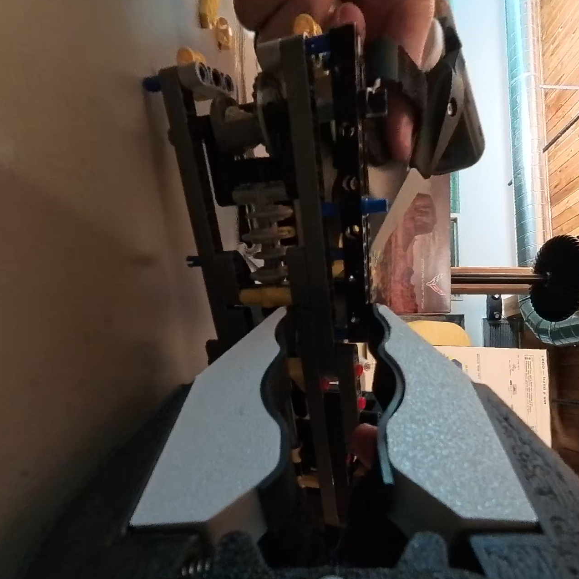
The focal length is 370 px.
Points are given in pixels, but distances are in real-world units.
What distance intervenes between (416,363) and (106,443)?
0.09 m

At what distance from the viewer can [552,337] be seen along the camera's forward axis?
2680mm

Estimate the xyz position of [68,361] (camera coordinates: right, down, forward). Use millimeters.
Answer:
(-54, 20, 98)

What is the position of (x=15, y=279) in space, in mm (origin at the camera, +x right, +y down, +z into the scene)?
(-55, 0, 85)

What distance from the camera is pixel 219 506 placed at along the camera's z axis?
0.203 feet

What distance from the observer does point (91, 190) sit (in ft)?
0.38

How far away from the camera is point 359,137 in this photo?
0.13 m

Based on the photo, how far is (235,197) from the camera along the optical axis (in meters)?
0.15

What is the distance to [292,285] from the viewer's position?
0.14 meters

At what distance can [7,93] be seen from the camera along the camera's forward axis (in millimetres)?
90

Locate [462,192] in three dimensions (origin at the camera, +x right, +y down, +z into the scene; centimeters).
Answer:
(203.8, -107.8, 424.6)

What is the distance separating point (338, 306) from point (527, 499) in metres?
0.10

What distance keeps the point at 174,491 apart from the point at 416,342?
74 millimetres

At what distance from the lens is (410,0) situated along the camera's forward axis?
0.19 meters

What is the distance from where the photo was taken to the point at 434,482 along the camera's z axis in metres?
0.06
